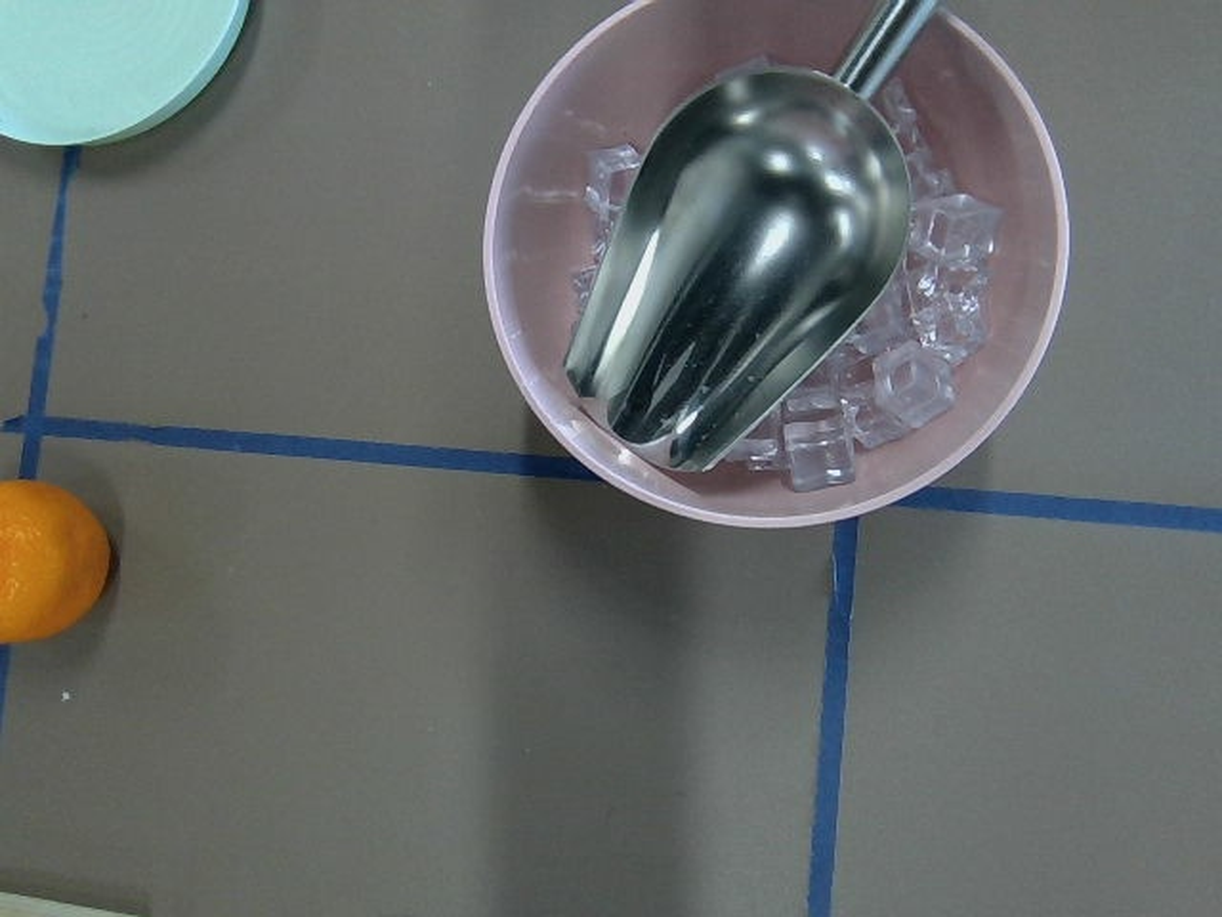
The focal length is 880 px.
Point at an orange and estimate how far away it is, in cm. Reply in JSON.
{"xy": [42, 560], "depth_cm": 38.8}
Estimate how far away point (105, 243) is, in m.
0.45
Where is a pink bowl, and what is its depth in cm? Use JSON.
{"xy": [573, 115], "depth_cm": 34.2}
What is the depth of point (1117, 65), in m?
0.39
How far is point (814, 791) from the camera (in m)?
0.38
